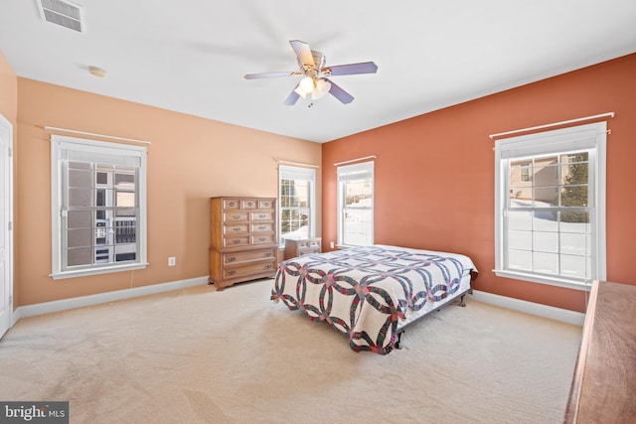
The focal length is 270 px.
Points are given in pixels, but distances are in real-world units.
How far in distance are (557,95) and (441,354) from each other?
9.81 feet

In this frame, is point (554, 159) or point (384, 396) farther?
point (554, 159)

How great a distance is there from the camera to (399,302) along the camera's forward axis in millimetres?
2293

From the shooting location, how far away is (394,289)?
2314 millimetres

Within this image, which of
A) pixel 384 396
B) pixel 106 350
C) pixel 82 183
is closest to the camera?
pixel 384 396

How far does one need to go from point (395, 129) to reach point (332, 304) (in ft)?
10.4

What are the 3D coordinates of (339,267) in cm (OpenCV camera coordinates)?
(22, 58, 283)

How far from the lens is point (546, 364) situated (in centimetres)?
211

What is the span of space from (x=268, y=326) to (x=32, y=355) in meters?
1.93

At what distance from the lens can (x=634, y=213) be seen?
8.23ft

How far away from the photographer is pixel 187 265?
4.14m

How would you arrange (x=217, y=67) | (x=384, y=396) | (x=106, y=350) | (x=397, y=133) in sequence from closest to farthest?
(x=384, y=396) → (x=106, y=350) → (x=217, y=67) → (x=397, y=133)

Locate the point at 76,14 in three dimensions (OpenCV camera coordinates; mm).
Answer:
(-1840, -1504, 2047)

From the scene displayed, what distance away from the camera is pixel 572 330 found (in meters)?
2.66

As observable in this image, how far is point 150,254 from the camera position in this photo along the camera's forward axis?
382 cm

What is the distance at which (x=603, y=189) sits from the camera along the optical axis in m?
2.64

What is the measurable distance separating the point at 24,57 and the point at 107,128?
994mm

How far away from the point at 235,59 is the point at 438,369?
328 cm

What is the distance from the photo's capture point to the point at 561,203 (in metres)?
2.98

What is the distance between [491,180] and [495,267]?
110cm

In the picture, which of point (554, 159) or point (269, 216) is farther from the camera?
point (269, 216)

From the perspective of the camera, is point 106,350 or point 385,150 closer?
point 106,350

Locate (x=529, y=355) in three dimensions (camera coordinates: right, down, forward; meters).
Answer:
(1.76, 1.20, 2.24)
